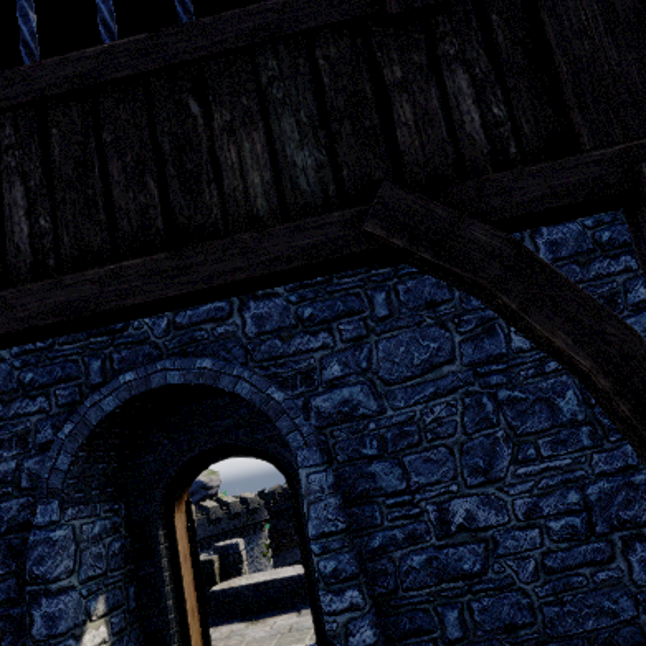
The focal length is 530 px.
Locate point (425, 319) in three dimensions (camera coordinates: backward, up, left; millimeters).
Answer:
(-6033, 15, -1194)

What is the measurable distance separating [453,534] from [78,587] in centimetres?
432

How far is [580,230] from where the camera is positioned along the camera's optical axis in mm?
5979

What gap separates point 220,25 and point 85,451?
5.63m

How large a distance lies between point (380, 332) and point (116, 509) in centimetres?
438

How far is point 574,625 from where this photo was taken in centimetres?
501

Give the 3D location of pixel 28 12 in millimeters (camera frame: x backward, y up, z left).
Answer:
(-2290, 1218, 1157)

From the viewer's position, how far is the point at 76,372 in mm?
6584

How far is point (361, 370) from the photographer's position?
19.7ft

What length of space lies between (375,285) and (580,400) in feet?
8.58

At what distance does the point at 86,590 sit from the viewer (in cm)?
615

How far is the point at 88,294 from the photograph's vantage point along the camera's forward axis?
6.16ft

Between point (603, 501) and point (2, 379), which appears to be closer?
point (603, 501)

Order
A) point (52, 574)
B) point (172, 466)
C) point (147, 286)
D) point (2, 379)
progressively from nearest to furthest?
point (147, 286) → point (52, 574) → point (2, 379) → point (172, 466)

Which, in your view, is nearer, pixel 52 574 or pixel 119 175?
pixel 119 175

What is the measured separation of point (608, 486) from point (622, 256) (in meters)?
2.54

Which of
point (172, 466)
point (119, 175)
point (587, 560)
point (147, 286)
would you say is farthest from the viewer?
point (172, 466)

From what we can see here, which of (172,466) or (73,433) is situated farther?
(172,466)

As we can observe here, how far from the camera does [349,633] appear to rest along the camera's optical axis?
513 centimetres

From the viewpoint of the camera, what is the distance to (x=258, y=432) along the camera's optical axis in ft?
24.3

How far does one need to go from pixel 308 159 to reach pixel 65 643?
613 cm

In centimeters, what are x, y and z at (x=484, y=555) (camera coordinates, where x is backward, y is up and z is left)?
(-531, -248, -172)

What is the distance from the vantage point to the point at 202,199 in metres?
1.96
